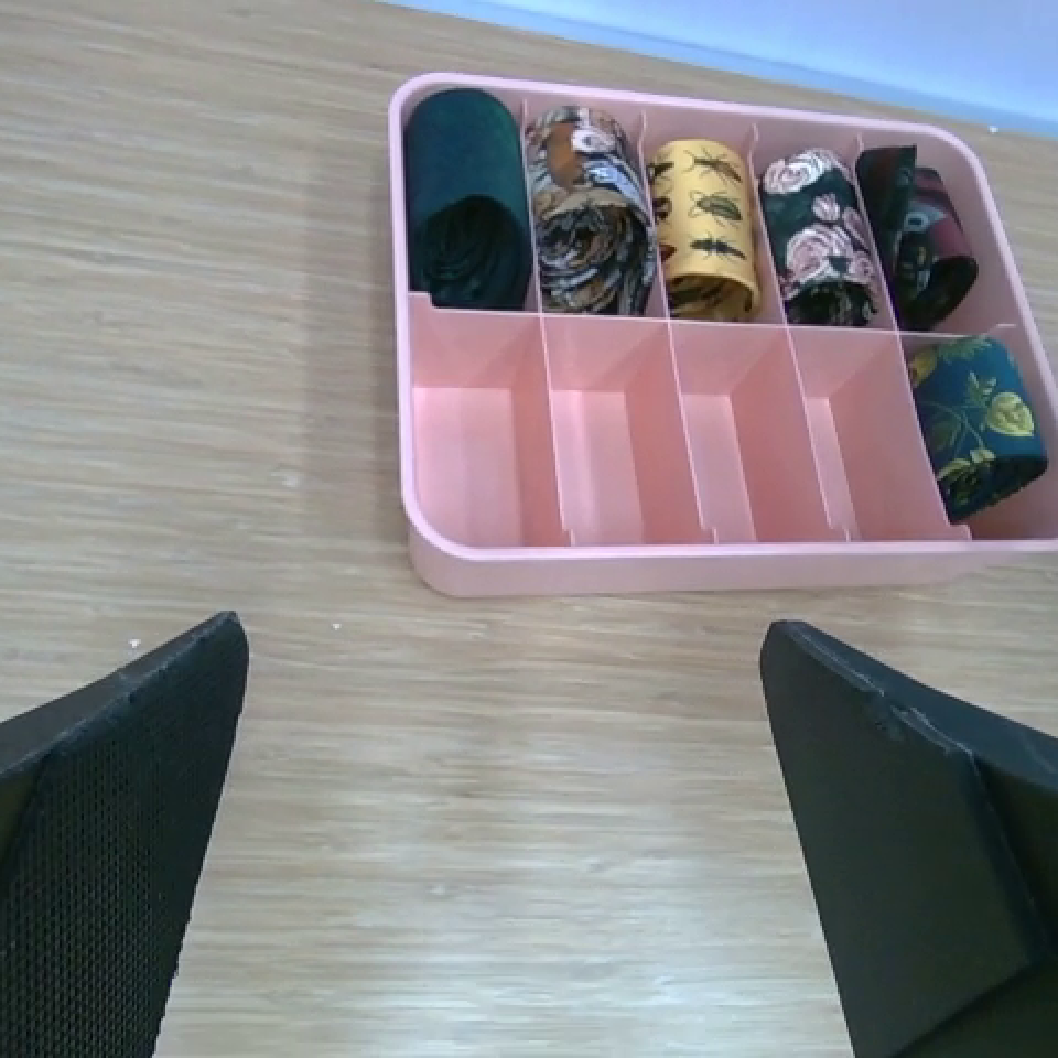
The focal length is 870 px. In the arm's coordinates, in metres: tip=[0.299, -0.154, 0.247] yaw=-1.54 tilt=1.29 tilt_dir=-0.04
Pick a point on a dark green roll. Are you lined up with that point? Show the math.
Dark green roll: pixel (448, 241)
Spot straight below the gripper: (398, 793)
Error right in the picture: about 0.007 m
Error up in the picture: about 0.249 m
Picture right, in the arm's axes = (cos(yaw), sin(yaw)) = (cos(-1.54), sin(-1.54)) = (0.031, -1.000)
Picture up, in the arm's axes = (-sin(yaw), cos(yaw)) = (1.000, 0.031)
Move = error right * picture right + error up * picture up = 0.007 * (0.031, -1.000) + 0.249 * (1.000, 0.031) = (0.249, 0.001) m
New position = tip + move = (0.299, -0.154) + (0.249, 0.001) = (0.548, -0.153) m
Length of the move = sqrt(0.249^2 + 0.001^2) = 0.249 m
Lined up (within 0.02 m)? 0.249 >= 0.02, so no
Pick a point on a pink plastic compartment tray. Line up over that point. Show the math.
Pink plastic compartment tray: pixel (776, 435)
Spot straight below the gripper: (398, 793)
Error right in the picture: about 0.164 m
Error up in the picture: about 0.159 m
Picture right, in the arm's axes = (cos(yaw), sin(yaw)) = (cos(-1.54), sin(-1.54)) = (0.031, -1.000)
Picture up, in the arm's axes = (-sin(yaw), cos(yaw)) = (1.000, 0.031)
Move = error right * picture right + error up * picture up = 0.164 * (0.031, -1.000) + 0.159 * (1.000, 0.031) = (0.164, -0.159) m
New position = tip + move = (0.299, -0.154) + (0.164, -0.159) = (0.463, -0.313) m
Length of the move = sqrt(0.164^2 + (-0.159)^2) = 0.228 m
Lined up to begin with (within 0.02 m)? 0.228 >= 0.02, so no
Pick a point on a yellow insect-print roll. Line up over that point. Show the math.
Yellow insect-print roll: pixel (702, 203)
Spot straight below the gripper: (398, 793)
Error right in the picture: about 0.121 m
Error up in the picture: about 0.258 m
Picture right, in the arm's axes = (cos(yaw), sin(yaw)) = (cos(-1.54), sin(-1.54)) = (0.031, -1.000)
Picture up, in the arm's axes = (-sin(yaw), cos(yaw)) = (1.000, 0.031)
Move = error right * picture right + error up * picture up = 0.121 * (0.031, -1.000) + 0.258 * (1.000, 0.031) = (0.262, -0.113) m
New position = tip + move = (0.299, -0.154) + (0.262, -0.113) = (0.561, -0.267) m
Length of the move = sqrt(0.262^2 + (-0.113)^2) = 0.285 m
Lined up to begin with (within 0.02 m)? 0.285 >= 0.02, so no
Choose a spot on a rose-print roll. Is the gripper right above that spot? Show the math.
Rose-print roll: pixel (816, 225)
Spot straight below the gripper: (398, 793)
Error right in the picture: about 0.173 m
Error up in the picture: about 0.247 m
Picture right, in the arm's axes = (cos(yaw), sin(yaw)) = (cos(-1.54), sin(-1.54)) = (0.031, -1.000)
Picture up, in the arm's axes = (-sin(yaw), cos(yaw)) = (1.000, 0.031)
Move = error right * picture right + error up * picture up = 0.173 * (0.031, -1.000) + 0.247 * (1.000, 0.031) = (0.252, -0.165) m
New position = tip + move = (0.299, -0.154) + (0.252, -0.165) = (0.551, -0.319) m
Length of the move = sqrt(0.252^2 + (-0.165)^2) = 0.301 m
Lined up (within 0.02 m)? 0.301 >= 0.02, so no
